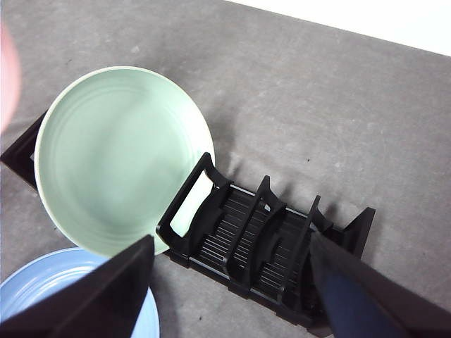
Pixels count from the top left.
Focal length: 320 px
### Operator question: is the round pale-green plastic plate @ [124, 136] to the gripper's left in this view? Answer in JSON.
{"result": true}

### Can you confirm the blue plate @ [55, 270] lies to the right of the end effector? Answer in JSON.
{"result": false}

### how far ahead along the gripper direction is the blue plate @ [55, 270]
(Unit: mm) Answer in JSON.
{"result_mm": 192}

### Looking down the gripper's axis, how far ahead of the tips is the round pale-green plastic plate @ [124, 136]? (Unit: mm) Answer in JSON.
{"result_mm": 236}

